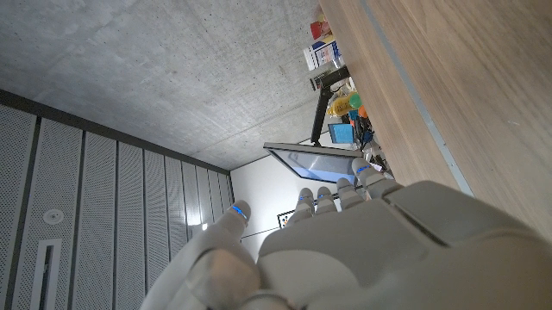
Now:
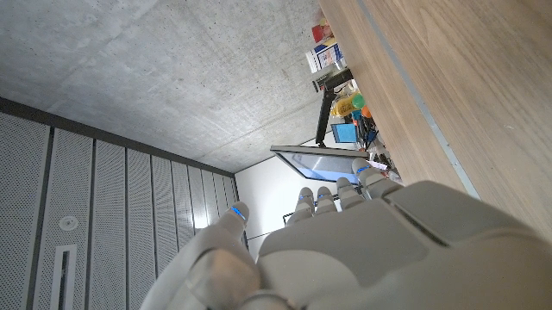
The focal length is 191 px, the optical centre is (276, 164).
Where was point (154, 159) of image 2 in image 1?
[147, 154]
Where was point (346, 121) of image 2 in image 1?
[343, 122]
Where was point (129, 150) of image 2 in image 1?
[121, 143]
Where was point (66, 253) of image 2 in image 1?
[50, 248]
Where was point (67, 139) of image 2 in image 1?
[55, 130]
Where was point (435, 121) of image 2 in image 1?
[431, 118]
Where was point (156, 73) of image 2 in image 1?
[149, 65]
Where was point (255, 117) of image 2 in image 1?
[252, 114]
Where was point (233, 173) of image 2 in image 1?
[228, 170]
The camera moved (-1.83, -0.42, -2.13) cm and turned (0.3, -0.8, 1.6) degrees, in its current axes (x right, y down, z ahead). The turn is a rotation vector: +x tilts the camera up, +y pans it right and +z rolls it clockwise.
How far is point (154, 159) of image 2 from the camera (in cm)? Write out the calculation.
Match in image 1: (147, 154)
Lens distortion: small
Without the rotation = (147, 154) rotated by (-0.3, 0.8, -1.6) degrees = (151, 159)
Disparity in x = 151 − 154 = -3 px, too small to triangulate
Depth by eye ≈ 166.5 cm
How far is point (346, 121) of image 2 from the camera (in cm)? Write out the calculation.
Match in image 1: (343, 122)
Lens distortion: small
Without the rotation = (343, 122) rotated by (-0.3, 0.8, -1.6) degrees = (345, 121)
Disparity in x = 345 − 346 = -1 px, too small to triangulate
Depth by eye ≈ 170.4 cm
